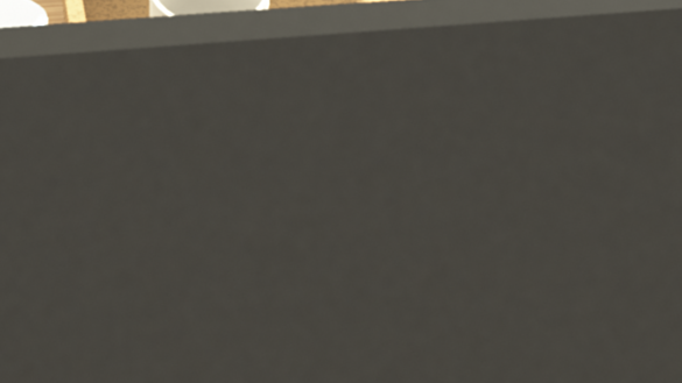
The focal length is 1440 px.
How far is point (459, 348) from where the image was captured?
0.577m

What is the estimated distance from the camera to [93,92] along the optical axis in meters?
0.476

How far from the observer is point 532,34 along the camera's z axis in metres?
0.496

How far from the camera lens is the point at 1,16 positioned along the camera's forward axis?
105.7cm

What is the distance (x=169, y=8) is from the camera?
1.148 m

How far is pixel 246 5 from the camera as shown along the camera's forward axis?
1.151 metres

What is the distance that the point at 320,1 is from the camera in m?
1.335

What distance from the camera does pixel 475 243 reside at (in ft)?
1.793

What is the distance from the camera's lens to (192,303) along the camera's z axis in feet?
1.760
